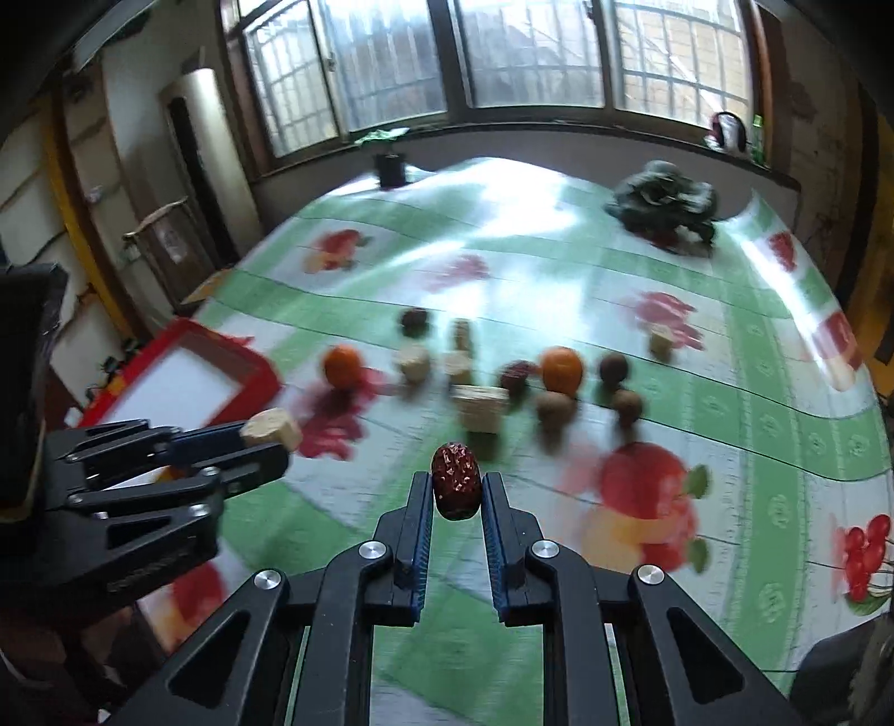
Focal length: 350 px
Q1. To decrease the gap between the dark red jujube and the chunk by moving only the dark red jujube, do I sweep it right or left in the image?
A1. Left.

Q2. As a diptych made by cutting this image in two, which panel omits the chunk, right or left?
A2. Right.

